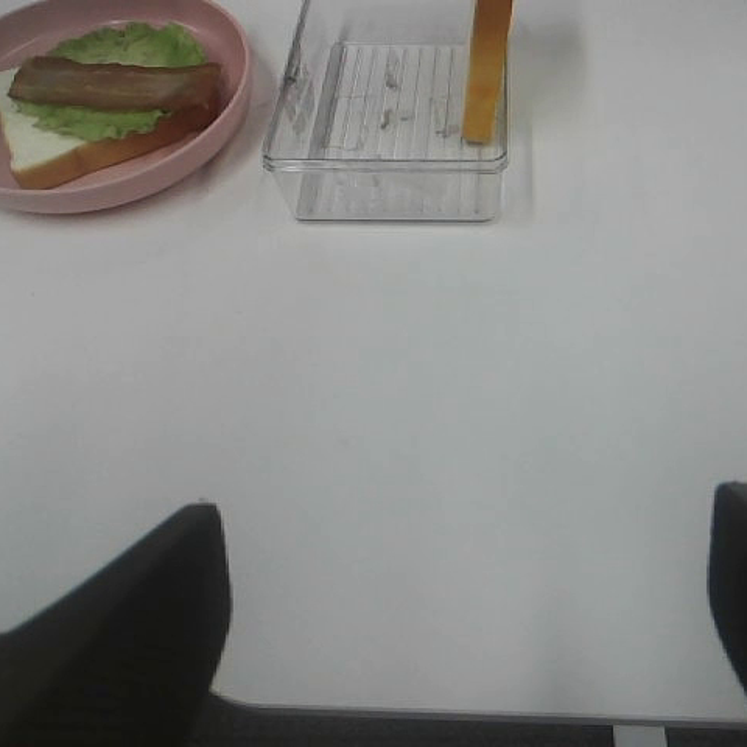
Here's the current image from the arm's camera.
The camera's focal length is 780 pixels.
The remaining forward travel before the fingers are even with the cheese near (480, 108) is 38 cm.
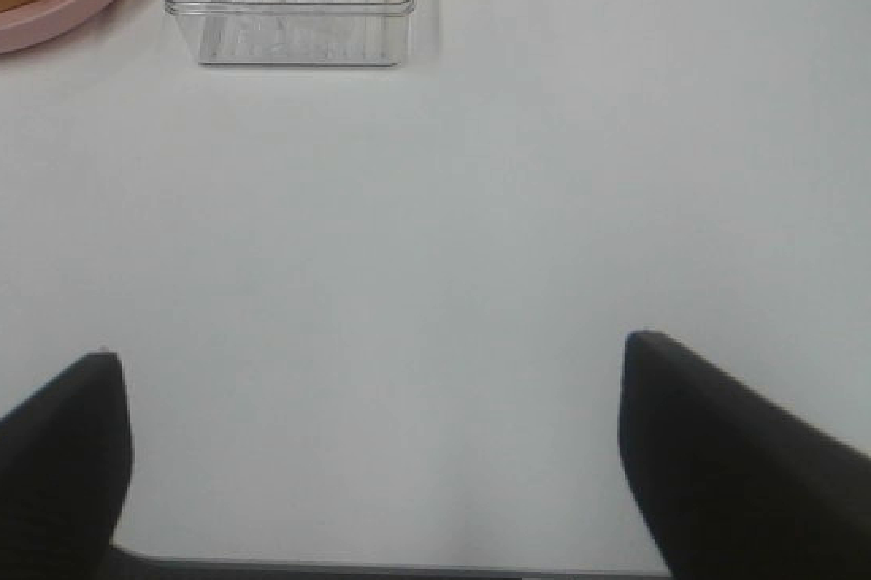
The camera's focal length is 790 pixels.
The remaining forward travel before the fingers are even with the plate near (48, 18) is 35 cm.
